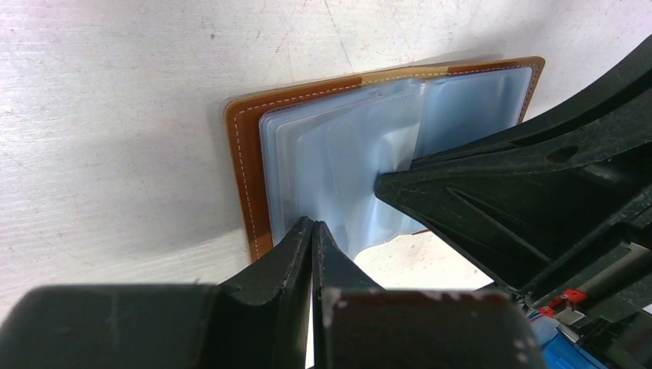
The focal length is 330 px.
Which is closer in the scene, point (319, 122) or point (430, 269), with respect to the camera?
point (319, 122)

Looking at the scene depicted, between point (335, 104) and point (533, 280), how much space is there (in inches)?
4.33

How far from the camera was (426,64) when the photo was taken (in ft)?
0.496

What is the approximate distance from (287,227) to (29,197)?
0.296 ft

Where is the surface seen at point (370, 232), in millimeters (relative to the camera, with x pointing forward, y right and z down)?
(182, 25, 24)

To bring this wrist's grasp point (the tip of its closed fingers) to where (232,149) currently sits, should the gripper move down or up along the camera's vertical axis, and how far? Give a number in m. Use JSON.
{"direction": "up", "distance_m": 0.032}

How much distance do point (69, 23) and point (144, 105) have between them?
2.7 cm

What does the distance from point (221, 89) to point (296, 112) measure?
28 millimetres

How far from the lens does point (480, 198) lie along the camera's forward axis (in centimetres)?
14.4

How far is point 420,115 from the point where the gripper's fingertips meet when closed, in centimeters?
7.2

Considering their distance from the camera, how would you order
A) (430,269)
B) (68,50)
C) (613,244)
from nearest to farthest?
(68,50) < (613,244) < (430,269)

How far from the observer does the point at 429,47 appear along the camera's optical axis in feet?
0.481

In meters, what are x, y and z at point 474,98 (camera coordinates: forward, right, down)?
(0.168, 0.076, -0.046)

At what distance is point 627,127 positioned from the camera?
10.2 cm

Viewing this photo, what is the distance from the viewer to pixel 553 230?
0.436 ft

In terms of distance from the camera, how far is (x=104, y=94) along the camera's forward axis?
0.324 feet

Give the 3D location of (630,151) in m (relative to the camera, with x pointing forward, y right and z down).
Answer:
(0.109, 0.102, -0.012)

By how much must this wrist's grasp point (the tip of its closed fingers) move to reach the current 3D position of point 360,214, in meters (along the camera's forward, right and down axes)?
(0.019, 0.023, -0.004)

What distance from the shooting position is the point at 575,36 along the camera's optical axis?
19.3 centimetres

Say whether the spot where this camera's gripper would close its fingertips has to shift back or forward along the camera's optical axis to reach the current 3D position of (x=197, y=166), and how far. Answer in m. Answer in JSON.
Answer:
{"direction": "back", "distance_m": 0.023}

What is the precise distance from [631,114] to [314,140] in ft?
0.344

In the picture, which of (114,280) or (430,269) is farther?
(430,269)

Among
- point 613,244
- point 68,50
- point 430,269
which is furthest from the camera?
point 430,269

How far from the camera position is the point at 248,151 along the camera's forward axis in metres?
0.131

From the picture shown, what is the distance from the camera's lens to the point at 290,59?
0.394 ft

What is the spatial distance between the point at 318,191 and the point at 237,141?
0.132ft

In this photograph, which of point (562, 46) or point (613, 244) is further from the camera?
point (562, 46)
